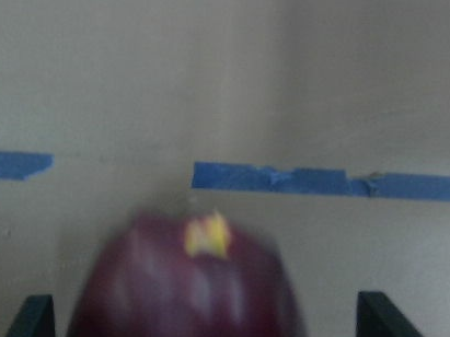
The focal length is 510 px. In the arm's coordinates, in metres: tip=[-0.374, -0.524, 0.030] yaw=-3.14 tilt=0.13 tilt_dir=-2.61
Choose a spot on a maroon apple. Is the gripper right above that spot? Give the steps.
Maroon apple: pixel (187, 302)
Spot straight below the gripper: (198, 297)
Error right in the picture: about -0.004 m
Error up in the picture: about -0.002 m
Picture right, in the arm's axes = (cos(yaw), sin(yaw)) = (cos(-3.14), sin(-3.14)) = (-1.000, -0.002)
Picture up, in the arm's axes = (-sin(yaw), cos(yaw)) = (0.002, -1.000)
Move = error right * picture right + error up * picture up = -0.004 * (-1.000, -0.002) + (-0.002) * (0.002, -1.000) = (0.004, 0.002) m
Target = tip + move = (-0.374, -0.524) + (0.004, 0.002) = (-0.370, -0.522) m
Length of the move = sqrt(0.004^2 + 0.002^2) = 0.004 m
Lined up (within 0.02 m)? 0.004 < 0.02, so yes
